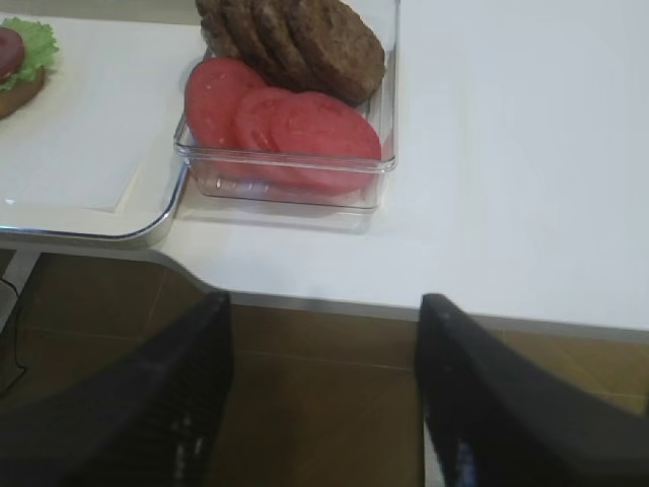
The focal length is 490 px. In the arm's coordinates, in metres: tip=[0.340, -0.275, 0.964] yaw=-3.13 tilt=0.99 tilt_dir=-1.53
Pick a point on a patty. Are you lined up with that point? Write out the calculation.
Patty: at (339, 46)
Spot straight below the gripper: (335, 452)
Gap right in the image ≈ 0.006 m
Gap up in the image ≈ 0.269 m
Image right, in the arm's axes = (cos(yaw), sin(yaw)) = (cos(-3.13), sin(-3.13)) = (-1.000, -0.012)
Image up, in the arm's axes = (-sin(yaw), cos(yaw)) = (0.012, -1.000)
Move = gap right · image right + gap up · image up = 0.006 · (-1.000, -0.012) + 0.269 · (0.012, -1.000) = (-0.003, -0.269) m
Goal = tip + move = (0.340, -0.275) + (-0.003, -0.269) = (0.337, -0.544) m
Length of the move = √((-0.003)² + (-0.269)²) = 0.269 m
Lined up (within 0.02 m)? 0.269 ≥ 0.02, so no
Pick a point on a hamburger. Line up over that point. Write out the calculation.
Hamburger: at (27, 43)
Spot straight below the gripper: (335, 452)
Gap right in the image ≈ -0.235 m
Gap up in the image ≈ 0.287 m
Image right, in the arm's axes = (cos(yaw), sin(yaw)) = (cos(-3.13), sin(-3.13)) = (-1.000, -0.012)
Image up, in the arm's axes = (-sin(yaw), cos(yaw)) = (0.012, -1.000)
Move = gap right · image right + gap up · image up = -0.235 · (-1.000, -0.012) + 0.287 · (0.012, -1.000) = (0.238, -0.284) m
Goal = tip + move = (0.340, -0.275) + (0.238, -0.284) = (0.578, -0.559) m
Length of the move = √(0.238² + (-0.284)²) = 0.371 m
Lined up before the move (within 0.02 m)? 0.371 ≥ 0.02, so no
